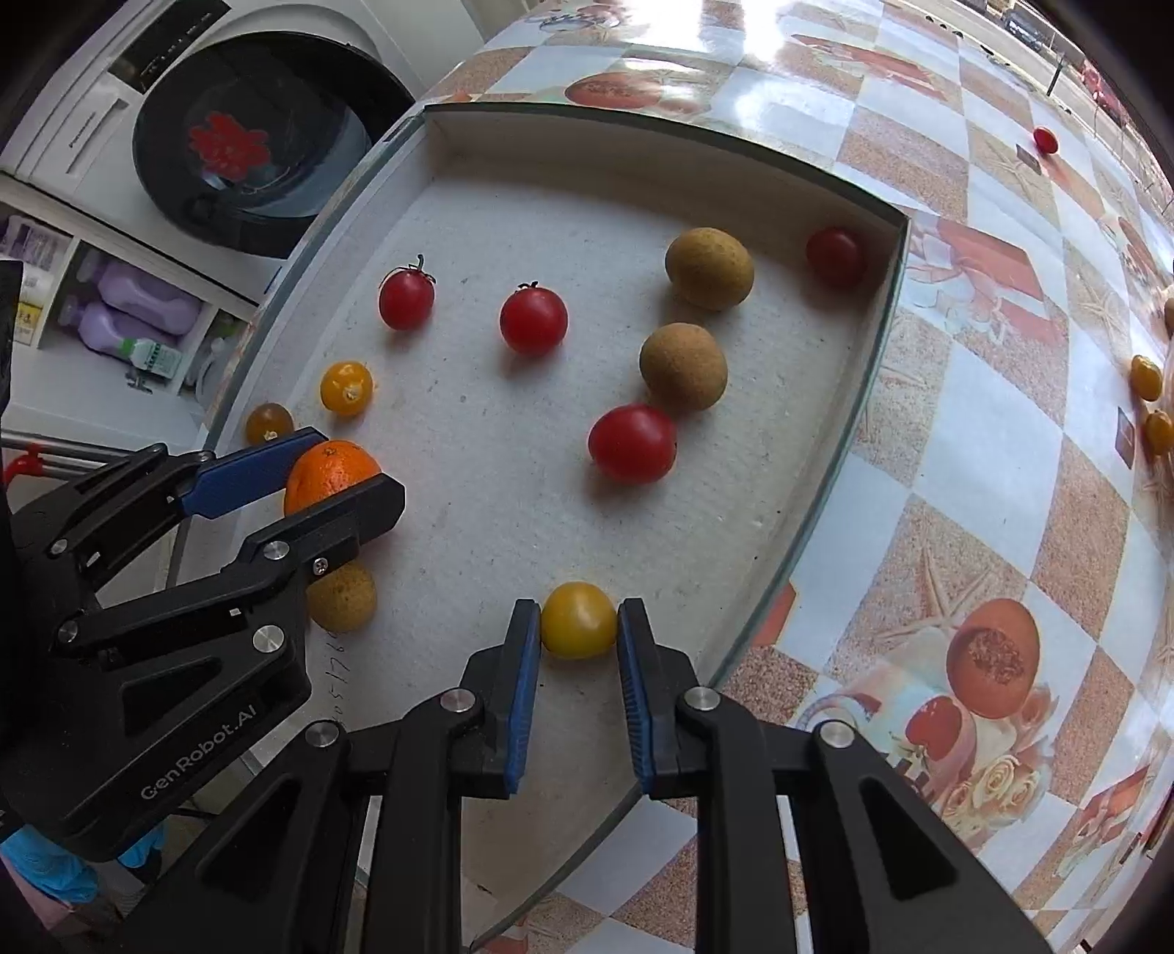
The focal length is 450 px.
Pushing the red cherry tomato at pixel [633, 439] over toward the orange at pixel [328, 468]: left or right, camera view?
left

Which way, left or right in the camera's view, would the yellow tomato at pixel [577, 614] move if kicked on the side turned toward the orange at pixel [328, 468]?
right

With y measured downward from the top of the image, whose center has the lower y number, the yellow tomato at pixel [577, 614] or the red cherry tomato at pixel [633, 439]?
the red cherry tomato

